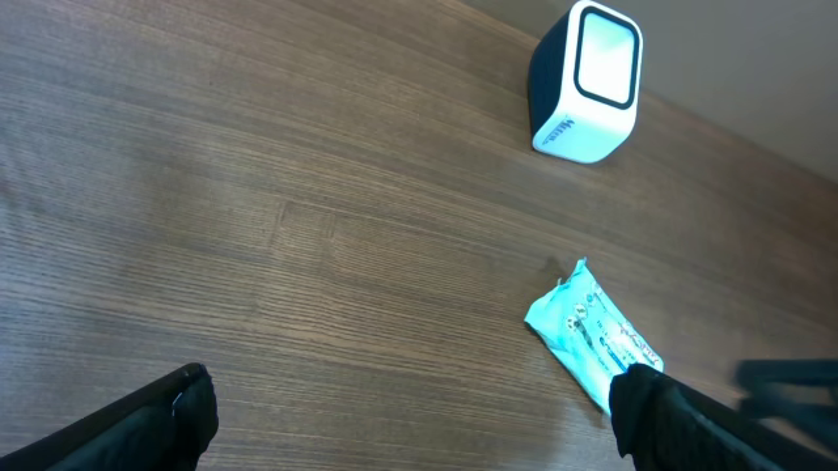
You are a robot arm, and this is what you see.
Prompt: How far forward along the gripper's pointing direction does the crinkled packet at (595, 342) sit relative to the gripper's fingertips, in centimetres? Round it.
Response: about 20 centimetres

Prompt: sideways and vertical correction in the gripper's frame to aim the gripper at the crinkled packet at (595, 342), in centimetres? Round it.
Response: right: 14 centimetres and down: 15 centimetres

